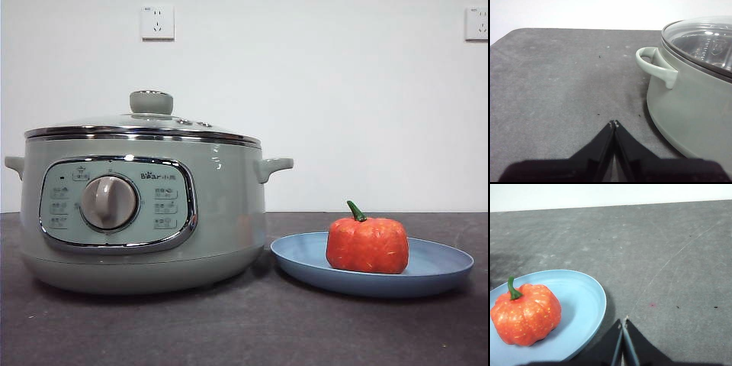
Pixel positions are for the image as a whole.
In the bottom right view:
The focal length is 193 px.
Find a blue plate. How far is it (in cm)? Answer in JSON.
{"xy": [583, 313], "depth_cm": 29.0}
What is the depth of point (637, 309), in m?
0.290
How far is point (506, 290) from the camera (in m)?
0.322
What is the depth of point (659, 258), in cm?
40.1
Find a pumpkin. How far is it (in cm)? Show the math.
Location: (525, 313)
Opposite edges: (519, 298), (538, 340)
Size in pixels = sqrt((538 - 519)**2 + (340 - 298)**2) = 46 px
True size ~ 5.7 cm
Depth = focal length * true size / size in pixels = 193 * 5.7 / 46 = 23.9 cm
